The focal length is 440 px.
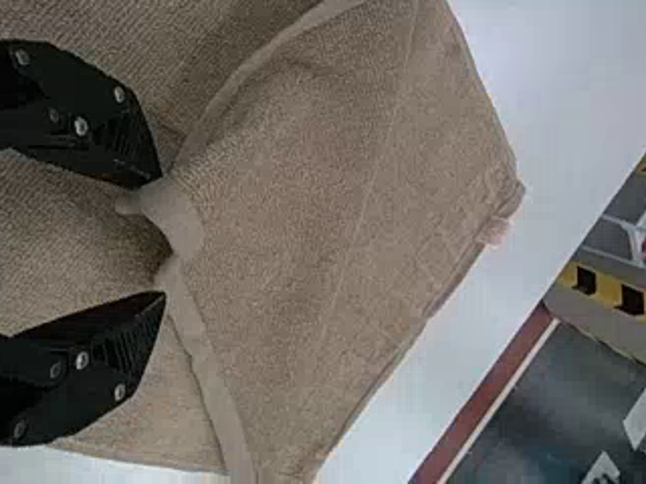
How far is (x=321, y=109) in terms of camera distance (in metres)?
0.246

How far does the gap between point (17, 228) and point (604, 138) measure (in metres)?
0.521

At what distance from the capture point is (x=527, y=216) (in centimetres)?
43.2

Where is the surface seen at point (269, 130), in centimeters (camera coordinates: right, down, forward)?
(-2.8, -5.9, 22.9)

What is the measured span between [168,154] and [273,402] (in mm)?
184

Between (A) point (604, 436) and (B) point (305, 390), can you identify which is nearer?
(B) point (305, 390)

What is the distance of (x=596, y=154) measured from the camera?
467 millimetres

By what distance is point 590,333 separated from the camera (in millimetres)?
2464

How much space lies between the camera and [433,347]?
42.3 centimetres

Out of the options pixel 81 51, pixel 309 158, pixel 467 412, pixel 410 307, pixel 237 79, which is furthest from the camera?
pixel 467 412

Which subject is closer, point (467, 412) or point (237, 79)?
point (237, 79)

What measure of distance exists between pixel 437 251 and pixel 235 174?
0.657ft

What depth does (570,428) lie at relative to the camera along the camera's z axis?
3.897 m

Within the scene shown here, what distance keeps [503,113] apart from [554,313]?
8.608 feet

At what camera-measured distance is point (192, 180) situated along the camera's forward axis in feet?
0.683

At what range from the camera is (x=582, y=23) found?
1.197ft

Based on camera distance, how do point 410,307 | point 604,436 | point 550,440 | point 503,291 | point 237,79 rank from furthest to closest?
point 604,436 > point 550,440 > point 503,291 > point 410,307 > point 237,79

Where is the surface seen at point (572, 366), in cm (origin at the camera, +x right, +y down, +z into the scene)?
(186.0, 92.7, 327.5)

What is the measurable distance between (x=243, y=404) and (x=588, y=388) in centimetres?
434.2

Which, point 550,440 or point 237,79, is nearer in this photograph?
point 237,79

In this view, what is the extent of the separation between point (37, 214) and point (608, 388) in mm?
5088

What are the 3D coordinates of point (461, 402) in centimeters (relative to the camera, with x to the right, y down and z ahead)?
(15.8, 18.3, 50.2)

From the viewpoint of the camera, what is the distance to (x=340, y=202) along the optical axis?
0.275m
